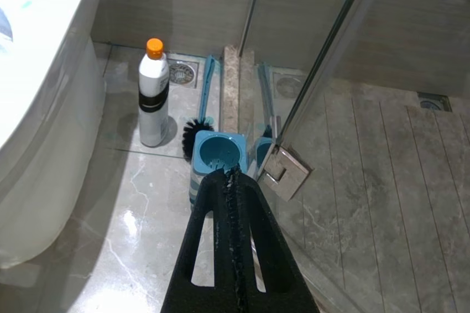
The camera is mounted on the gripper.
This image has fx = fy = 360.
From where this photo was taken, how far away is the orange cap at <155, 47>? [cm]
66.8 centimeters

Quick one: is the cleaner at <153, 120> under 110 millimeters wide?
yes

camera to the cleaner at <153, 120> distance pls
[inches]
31.3 inches

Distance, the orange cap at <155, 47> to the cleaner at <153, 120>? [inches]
6.6 inches

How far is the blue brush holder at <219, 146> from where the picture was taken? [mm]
722 millimeters

